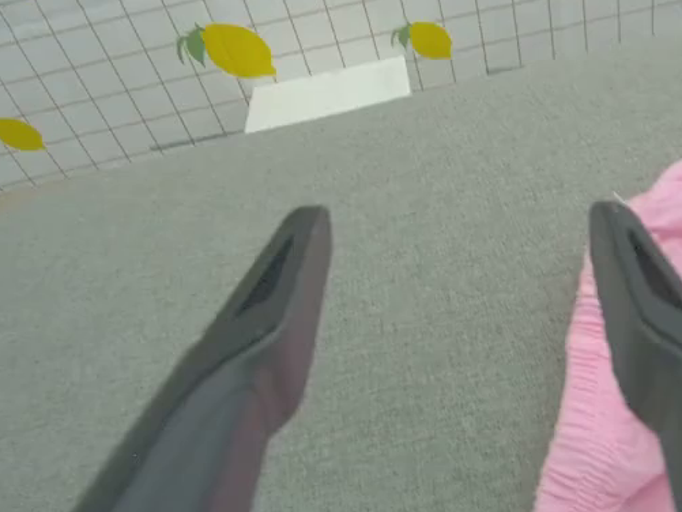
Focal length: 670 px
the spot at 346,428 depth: 24.7 cm.
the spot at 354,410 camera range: 25.0 cm.
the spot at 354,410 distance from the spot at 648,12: 84.6 cm.
